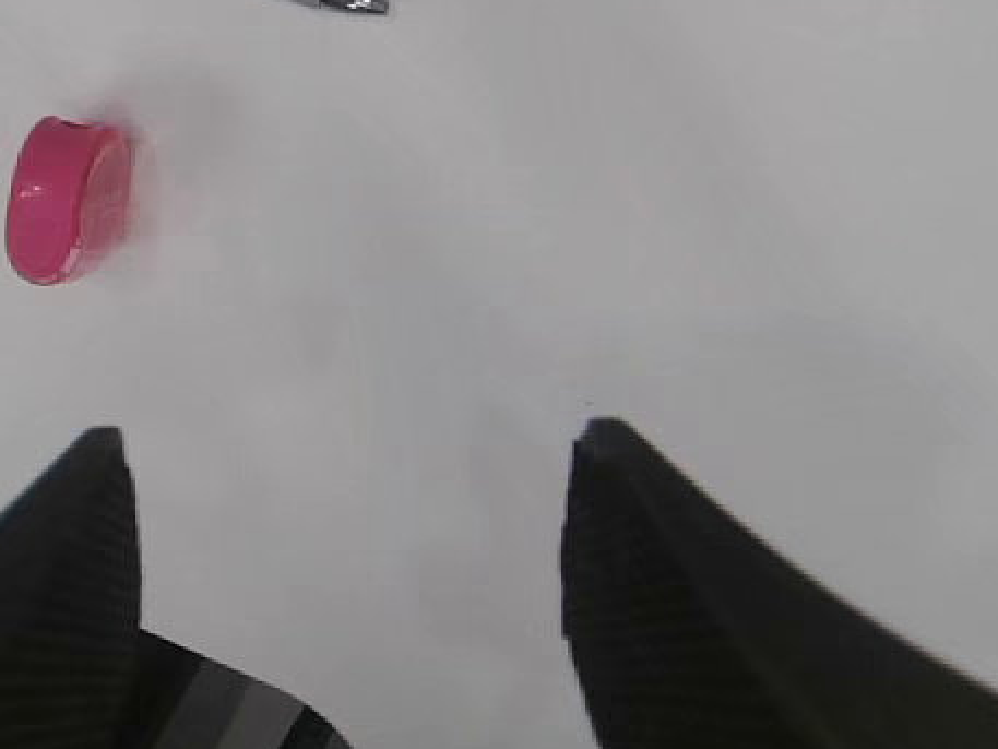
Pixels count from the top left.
- Does the pink sharpener seen at (70, 199) appear on the right-hand side relative to the gripper?
[A] Yes [B] No
- [B]
- Teleop check — nudging the hand 7 cm forward, would it still be short of the pink sharpener seen at (70, 199)?
[A] No [B] Yes
- [B]
